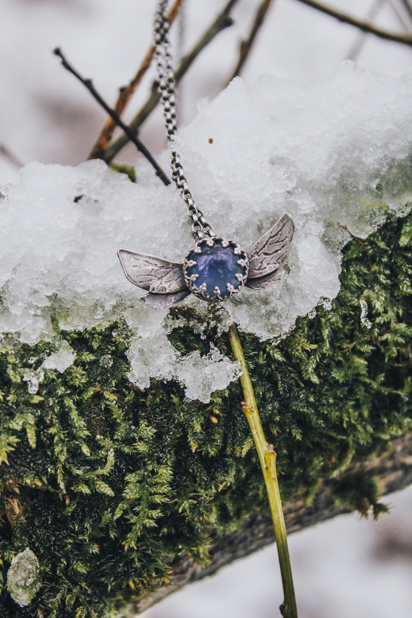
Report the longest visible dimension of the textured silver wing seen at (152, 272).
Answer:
Approx. 1.5 cm.
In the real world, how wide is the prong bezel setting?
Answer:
Approx. 1.3 cm.
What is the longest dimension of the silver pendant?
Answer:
Approx. 3.3 cm.
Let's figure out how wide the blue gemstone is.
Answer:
Approx. 1.1 cm.
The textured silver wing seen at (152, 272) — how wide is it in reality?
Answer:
Approx. 0.7 cm.
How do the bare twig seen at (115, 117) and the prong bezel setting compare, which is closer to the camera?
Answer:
The prong bezel setting.
